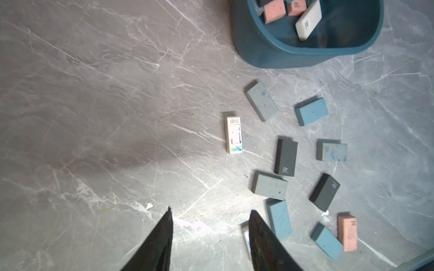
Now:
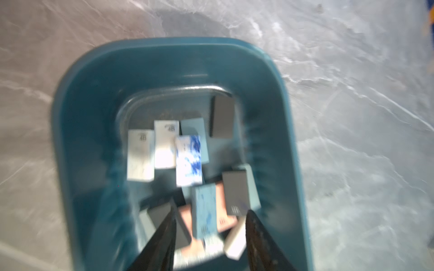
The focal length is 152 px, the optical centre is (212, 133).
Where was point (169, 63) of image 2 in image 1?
out of view
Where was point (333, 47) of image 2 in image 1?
out of view
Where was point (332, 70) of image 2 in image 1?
out of view
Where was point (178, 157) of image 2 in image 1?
out of view
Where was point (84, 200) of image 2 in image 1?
out of view
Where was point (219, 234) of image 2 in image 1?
[291, 21]
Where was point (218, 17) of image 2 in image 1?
out of view
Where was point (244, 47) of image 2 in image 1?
out of view
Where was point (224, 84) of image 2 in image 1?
out of view
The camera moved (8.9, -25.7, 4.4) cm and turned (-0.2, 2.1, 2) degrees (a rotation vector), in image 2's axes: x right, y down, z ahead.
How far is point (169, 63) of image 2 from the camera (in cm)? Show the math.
Same point in image 1: out of view, so can't triangulate
Depth by eye ≈ 12.3 cm
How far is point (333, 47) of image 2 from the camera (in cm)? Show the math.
Same point in image 1: out of view, so can't triangulate
Depth by eye ≈ 22.7 cm
